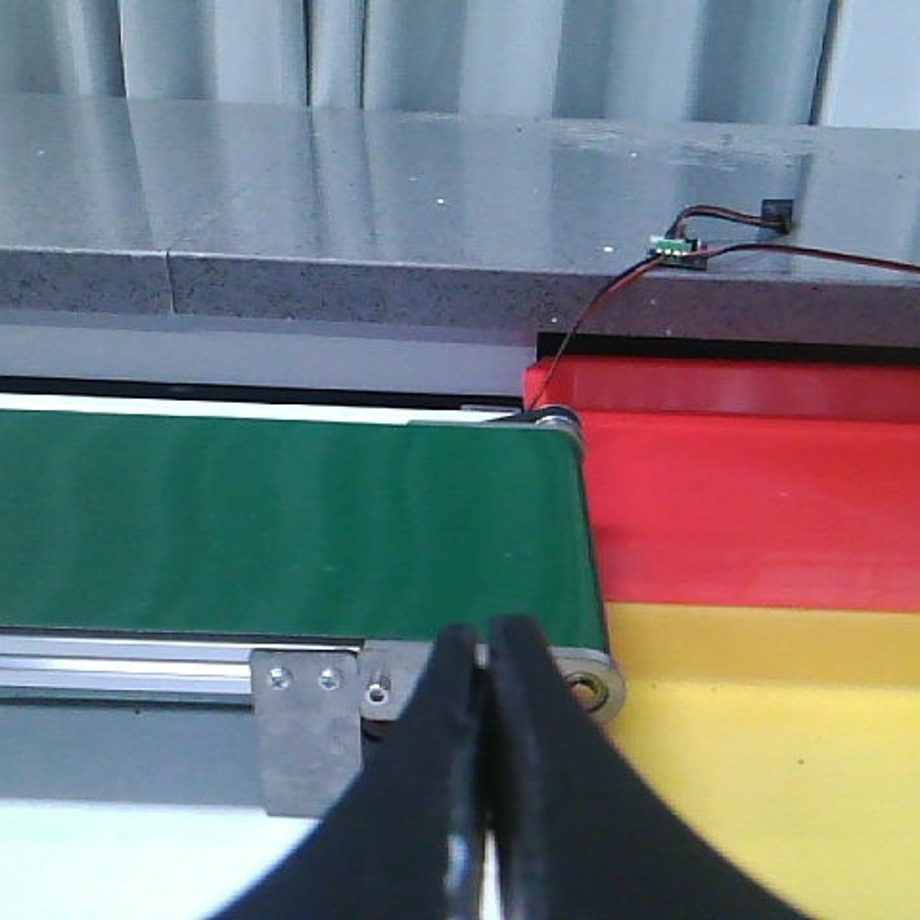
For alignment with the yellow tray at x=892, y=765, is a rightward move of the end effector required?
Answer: yep
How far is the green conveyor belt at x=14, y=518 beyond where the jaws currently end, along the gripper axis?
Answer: 21.5 cm
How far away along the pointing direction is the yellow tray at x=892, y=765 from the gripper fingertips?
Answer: 18.0 cm
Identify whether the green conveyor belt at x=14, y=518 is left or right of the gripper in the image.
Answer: left
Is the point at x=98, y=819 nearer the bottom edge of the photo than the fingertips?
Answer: yep
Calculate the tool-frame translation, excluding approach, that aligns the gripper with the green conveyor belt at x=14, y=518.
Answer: left 17.4 cm, down 7.8 cm
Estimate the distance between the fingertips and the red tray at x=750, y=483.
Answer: 43.3 cm
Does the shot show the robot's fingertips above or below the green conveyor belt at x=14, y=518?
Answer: below
